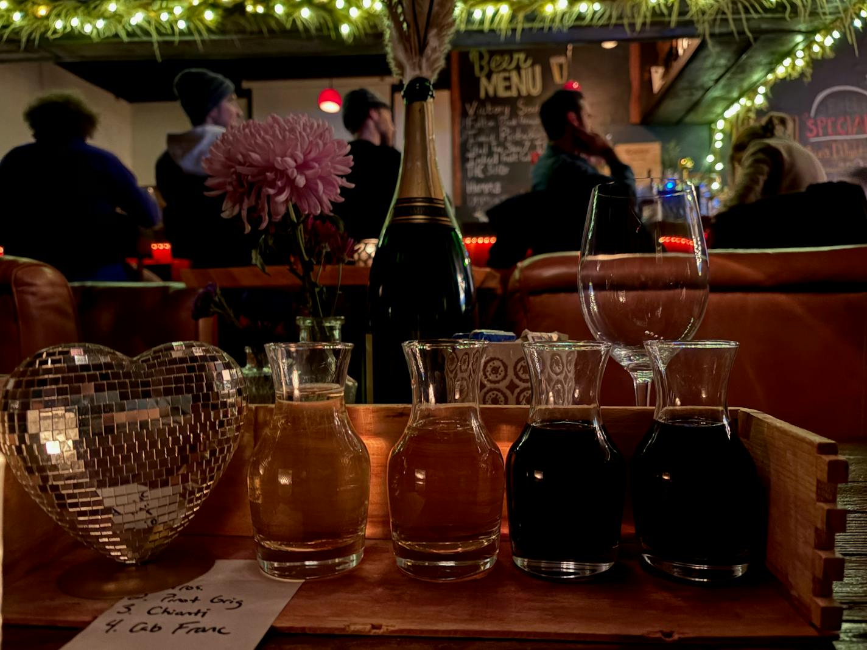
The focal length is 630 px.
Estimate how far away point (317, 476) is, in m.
0.457
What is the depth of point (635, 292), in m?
0.590
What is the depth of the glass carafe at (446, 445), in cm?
45.6
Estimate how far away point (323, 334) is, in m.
0.738
